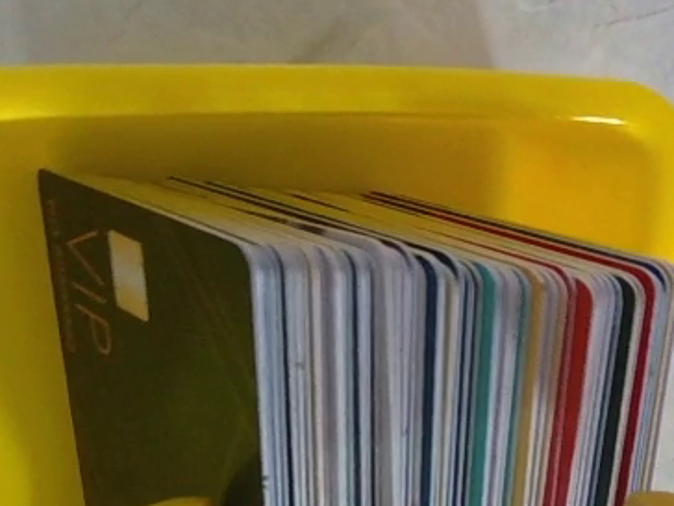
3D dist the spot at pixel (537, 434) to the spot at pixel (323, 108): 2.4 in.
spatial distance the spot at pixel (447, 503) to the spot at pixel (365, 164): 2.3 in.
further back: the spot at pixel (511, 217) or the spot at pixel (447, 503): The spot at pixel (511, 217).
